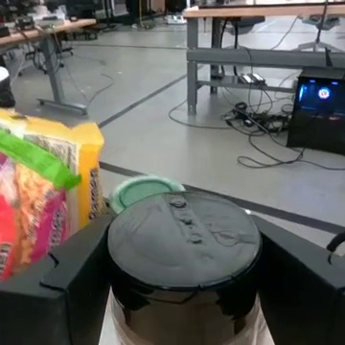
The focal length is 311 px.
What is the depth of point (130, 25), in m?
6.166
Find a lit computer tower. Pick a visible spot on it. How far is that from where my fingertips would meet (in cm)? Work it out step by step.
Where the fingertips would meet: pixel (177, 228), depth ≈ 10.9 cm
Lit computer tower: pixel (337, 109), depth ≈ 188.2 cm
Forward = object depth - fingertip depth = 188.2 - 10.9 = 177.3 cm
Right of the fingertips ≈ 115.4 cm
Down from the fingertips ≈ -42.0 cm
Straight-line distance = √(forward² + right² + down²) = √(177.3² + 115.4² + (-42.0)²) = 215.7 cm
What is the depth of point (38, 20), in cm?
258.2
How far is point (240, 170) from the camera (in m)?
1.925
